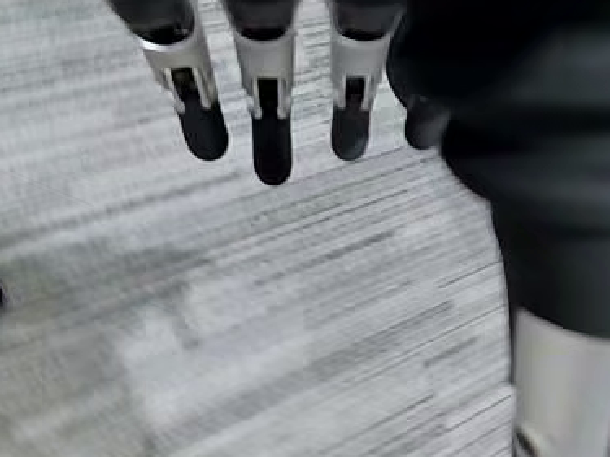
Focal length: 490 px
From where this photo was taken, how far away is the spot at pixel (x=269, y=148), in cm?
Approximately 17.2 cm.
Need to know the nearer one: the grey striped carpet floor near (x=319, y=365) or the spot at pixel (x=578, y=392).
It looks like the spot at pixel (x=578, y=392) is nearer.
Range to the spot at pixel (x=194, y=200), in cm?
About 55.8 cm.
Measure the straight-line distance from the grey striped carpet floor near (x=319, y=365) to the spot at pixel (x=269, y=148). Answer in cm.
My estimate is 44.6 cm.
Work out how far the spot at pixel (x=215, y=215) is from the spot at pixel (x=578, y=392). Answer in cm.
About 51.7 cm.
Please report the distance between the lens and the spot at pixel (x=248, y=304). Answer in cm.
Looks like 55.8 cm.
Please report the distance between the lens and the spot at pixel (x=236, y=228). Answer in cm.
56.9 cm, roughly.
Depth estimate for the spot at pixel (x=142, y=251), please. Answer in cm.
53.1 cm or so.
